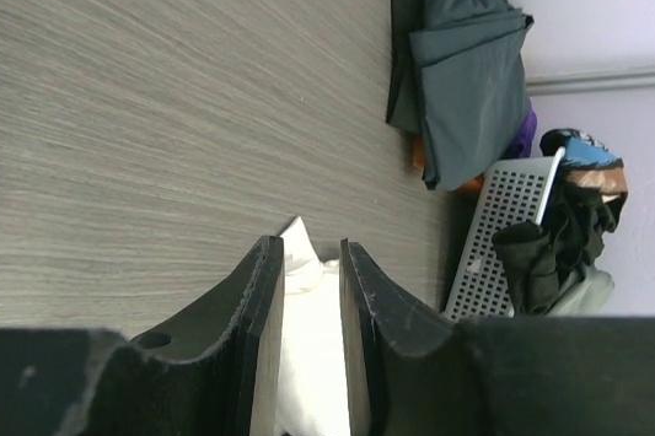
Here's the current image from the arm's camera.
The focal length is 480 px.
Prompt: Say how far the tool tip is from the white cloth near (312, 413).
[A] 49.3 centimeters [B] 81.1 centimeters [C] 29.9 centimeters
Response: [C] 29.9 centimeters

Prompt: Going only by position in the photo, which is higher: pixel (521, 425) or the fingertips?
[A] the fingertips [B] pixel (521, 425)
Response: [A] the fingertips

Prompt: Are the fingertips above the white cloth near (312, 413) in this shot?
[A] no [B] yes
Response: [B] yes

